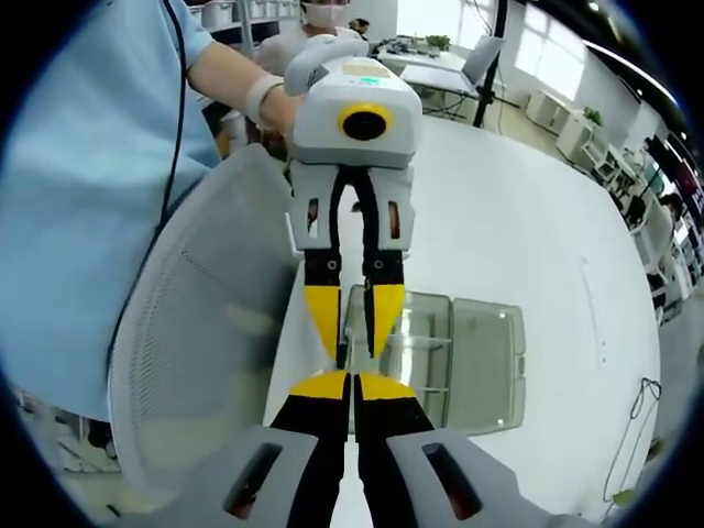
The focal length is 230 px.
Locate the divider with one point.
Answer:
(352, 355)

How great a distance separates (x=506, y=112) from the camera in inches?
101.73

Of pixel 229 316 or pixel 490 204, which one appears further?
pixel 490 204

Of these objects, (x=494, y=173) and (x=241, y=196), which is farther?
(x=494, y=173)

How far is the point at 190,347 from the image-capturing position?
0.208 meters

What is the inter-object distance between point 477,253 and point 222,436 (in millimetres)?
446

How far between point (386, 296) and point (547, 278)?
1.225ft

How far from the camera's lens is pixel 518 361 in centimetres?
22.6

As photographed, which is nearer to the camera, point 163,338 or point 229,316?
point 163,338

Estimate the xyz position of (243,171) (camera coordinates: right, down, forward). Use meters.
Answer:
(-0.136, -0.123, 0.251)

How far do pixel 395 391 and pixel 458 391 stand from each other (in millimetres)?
185

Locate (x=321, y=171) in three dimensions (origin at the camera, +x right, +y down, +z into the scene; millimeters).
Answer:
(-20, -65, 143)

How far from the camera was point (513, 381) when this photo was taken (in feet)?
0.713

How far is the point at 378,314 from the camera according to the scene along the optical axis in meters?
0.143

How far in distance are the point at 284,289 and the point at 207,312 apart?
123 mm

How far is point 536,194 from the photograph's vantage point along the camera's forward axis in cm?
43.0

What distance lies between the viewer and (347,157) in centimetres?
13.4

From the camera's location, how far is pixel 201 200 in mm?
214
